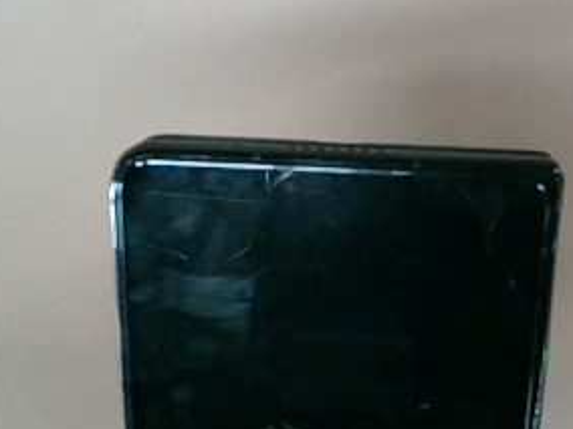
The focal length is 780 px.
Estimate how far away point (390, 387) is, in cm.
12.9
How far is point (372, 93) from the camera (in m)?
0.318
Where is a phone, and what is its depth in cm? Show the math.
Location: (335, 303)
Endpoints: (126, 401), (539, 401)
Apparent size = 539 - 126 = 413 px
Physical size ≈ 7.0 cm
Distance from the camera = focal length × physical size / apparent size = 780 × 7.0 / 413 = 13.2 cm
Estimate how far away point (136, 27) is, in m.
0.310
